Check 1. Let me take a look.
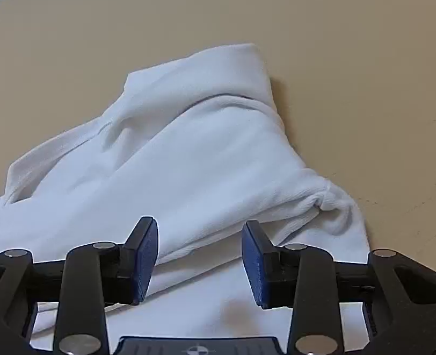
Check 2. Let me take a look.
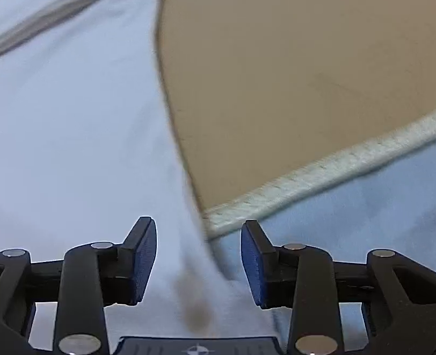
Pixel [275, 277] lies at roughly 102 mm from the camera.
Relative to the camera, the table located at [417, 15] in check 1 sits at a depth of 301 mm.
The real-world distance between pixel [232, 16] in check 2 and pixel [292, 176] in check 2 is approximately 149 mm.
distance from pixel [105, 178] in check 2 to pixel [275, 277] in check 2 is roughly 161 mm
